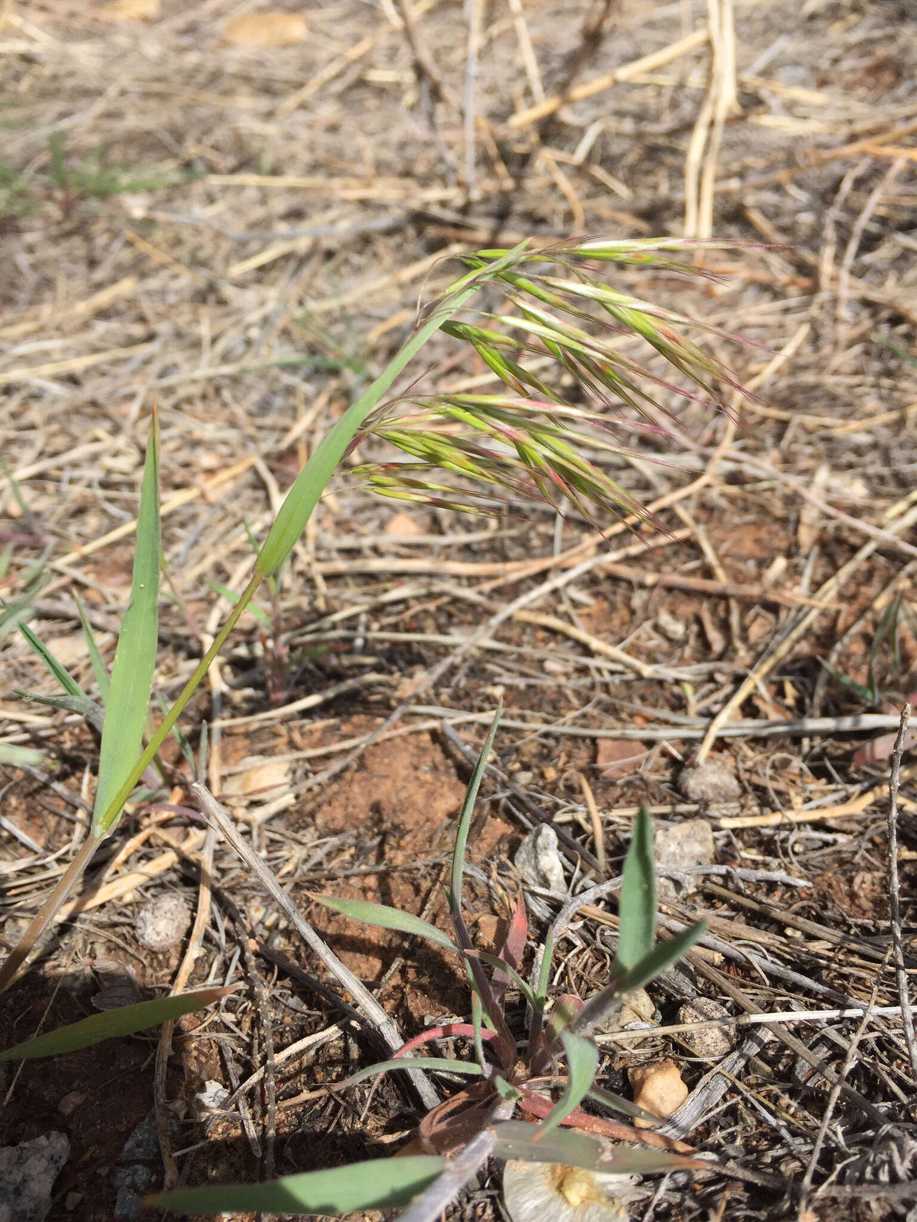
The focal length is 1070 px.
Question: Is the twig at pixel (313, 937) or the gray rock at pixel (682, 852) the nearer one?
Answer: Going with the twig.

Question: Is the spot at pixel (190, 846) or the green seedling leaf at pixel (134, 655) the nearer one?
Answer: Going with the green seedling leaf at pixel (134, 655).

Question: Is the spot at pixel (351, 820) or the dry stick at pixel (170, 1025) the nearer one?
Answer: Going with the dry stick at pixel (170, 1025).

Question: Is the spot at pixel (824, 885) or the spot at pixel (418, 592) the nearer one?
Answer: Going with the spot at pixel (824, 885).

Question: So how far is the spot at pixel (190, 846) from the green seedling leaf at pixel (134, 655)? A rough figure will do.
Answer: ~43 mm

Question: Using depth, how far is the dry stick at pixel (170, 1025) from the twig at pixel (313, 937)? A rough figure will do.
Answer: I get 29 mm.

